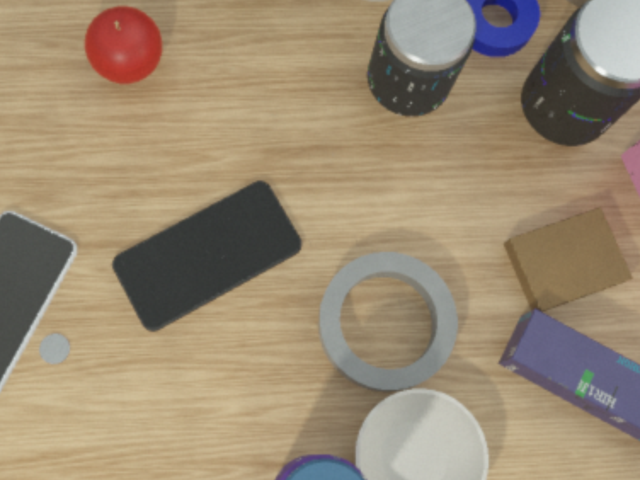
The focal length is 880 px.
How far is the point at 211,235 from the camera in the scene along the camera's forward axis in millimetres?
708

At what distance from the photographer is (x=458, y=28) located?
65.8 cm

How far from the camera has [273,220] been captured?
0.71m

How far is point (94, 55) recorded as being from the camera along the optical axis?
27.44 inches

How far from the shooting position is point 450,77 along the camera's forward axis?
2.232 feet

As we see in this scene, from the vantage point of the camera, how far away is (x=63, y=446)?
67.1cm

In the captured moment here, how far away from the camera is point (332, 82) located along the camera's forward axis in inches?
29.72

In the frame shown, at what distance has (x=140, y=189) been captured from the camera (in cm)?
72.1
